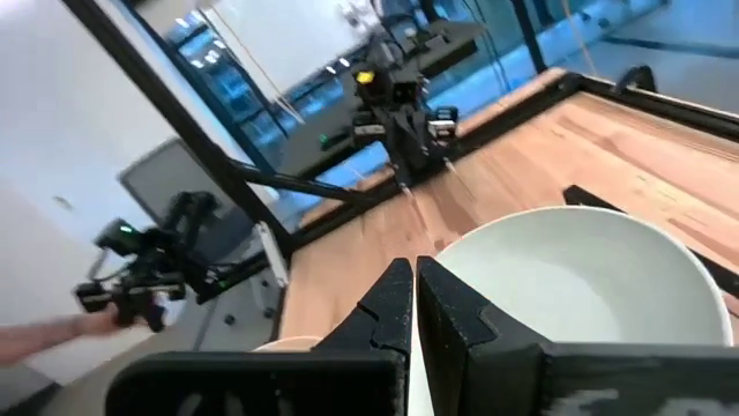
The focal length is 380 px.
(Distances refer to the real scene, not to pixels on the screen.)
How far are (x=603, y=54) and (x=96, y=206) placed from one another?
3.986 metres

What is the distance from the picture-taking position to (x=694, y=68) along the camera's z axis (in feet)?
6.796

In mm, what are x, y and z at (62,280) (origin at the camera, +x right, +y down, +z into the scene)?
(-2374, 543, 2798)

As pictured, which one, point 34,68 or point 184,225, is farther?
point 34,68

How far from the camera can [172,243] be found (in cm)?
86.1

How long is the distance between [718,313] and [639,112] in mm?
573

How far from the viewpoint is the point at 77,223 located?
2.799m

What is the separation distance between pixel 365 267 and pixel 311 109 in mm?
3060

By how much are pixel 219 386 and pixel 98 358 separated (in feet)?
13.572

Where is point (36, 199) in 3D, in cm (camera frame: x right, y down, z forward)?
(-244.1, -6.3, 265.4)

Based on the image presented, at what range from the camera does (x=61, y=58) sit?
264.4 centimetres

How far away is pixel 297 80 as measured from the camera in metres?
3.388

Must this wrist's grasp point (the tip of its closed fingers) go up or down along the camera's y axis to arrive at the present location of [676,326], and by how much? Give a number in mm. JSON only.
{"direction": "down", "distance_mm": 41}

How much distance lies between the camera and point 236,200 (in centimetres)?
82.7

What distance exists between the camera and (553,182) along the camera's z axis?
1.975ft

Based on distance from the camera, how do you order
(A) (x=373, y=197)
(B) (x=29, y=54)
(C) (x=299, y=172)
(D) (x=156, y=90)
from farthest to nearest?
1. (B) (x=29, y=54)
2. (C) (x=299, y=172)
3. (A) (x=373, y=197)
4. (D) (x=156, y=90)

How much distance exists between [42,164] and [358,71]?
3084 mm

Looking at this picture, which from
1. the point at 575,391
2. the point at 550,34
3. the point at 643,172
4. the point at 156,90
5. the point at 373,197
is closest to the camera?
the point at 575,391

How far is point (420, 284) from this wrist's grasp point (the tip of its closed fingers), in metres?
0.020

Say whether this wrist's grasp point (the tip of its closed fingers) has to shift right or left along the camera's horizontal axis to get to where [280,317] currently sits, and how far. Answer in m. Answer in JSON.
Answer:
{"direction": "left", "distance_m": 0.195}

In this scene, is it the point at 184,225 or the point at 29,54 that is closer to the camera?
the point at 184,225

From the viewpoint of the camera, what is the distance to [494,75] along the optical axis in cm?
336.3

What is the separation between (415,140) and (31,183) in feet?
10.599

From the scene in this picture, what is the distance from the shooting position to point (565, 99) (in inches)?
30.82

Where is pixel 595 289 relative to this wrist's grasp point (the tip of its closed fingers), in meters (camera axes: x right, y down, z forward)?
(0.123, 0.031, 0.120)

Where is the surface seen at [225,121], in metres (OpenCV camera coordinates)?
(-1.510, -0.860, 3.722)

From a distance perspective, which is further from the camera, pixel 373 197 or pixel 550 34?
pixel 550 34
